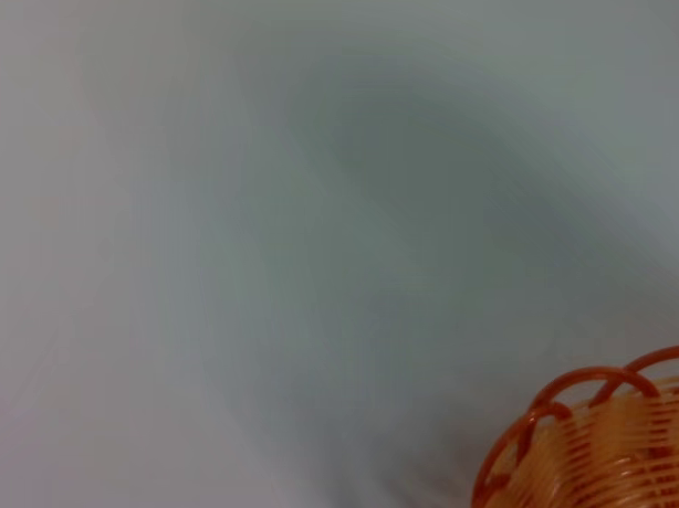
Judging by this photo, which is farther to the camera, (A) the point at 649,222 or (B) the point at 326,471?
(A) the point at 649,222

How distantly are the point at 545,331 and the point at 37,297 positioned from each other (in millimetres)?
181

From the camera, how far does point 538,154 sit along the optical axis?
271mm

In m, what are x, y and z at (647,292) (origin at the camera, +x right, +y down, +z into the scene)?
(0.112, 0.014, 0.248)

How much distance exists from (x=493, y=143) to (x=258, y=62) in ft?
0.342

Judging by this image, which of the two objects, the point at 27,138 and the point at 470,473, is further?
the point at 27,138

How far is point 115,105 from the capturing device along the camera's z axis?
0.276m

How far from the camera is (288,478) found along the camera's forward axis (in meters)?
0.217

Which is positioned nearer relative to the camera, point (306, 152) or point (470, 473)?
point (470, 473)

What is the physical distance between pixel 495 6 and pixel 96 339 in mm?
219

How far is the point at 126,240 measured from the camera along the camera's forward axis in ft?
0.822

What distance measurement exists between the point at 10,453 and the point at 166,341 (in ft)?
0.194

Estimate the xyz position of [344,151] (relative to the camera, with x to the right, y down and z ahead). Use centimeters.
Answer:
(0.2, -4.1, 26.9)

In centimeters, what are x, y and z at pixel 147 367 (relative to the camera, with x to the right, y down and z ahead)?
(-6.6, 3.9, 23.1)

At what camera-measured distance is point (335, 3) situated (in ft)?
0.986

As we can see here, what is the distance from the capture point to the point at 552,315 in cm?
24.3

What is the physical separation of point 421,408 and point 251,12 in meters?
0.185

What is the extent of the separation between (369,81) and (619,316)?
13.5 centimetres

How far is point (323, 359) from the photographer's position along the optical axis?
0.767 feet

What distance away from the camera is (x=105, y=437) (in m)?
0.221

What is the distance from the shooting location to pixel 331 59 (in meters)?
0.288
